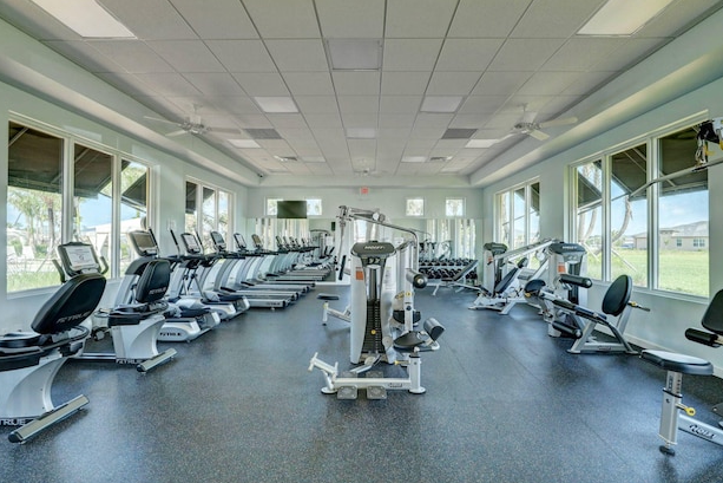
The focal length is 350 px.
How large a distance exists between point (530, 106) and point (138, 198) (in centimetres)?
631

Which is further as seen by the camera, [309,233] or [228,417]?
[309,233]

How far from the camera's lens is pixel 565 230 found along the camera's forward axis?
601 cm

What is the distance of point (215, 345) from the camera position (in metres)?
4.23

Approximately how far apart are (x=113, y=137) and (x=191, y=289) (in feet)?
10.2

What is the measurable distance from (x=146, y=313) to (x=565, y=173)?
640cm

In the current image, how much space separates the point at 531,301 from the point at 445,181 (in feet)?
15.9

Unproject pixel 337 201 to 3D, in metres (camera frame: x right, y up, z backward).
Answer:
(-0.68, 1.17, -10.33)

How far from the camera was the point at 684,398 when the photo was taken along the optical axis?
2.81 m

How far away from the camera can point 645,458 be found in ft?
6.67

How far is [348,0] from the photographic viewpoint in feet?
9.15

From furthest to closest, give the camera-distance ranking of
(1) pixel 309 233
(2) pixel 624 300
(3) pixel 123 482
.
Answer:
(1) pixel 309 233 → (2) pixel 624 300 → (3) pixel 123 482

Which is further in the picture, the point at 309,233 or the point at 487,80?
the point at 309,233

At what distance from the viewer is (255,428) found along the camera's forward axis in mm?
2350

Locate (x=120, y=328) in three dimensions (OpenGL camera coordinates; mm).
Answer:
(-2329, -846, -3446)

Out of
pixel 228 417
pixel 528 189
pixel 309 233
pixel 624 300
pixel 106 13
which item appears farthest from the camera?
pixel 309 233

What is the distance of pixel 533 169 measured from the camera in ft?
23.5

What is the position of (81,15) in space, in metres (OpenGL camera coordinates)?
(-2.41, 1.94, -3.06)

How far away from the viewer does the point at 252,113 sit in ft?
17.3

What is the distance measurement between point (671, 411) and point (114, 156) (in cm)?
692

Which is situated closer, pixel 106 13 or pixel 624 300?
pixel 106 13

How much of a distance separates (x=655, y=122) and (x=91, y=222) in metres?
7.40
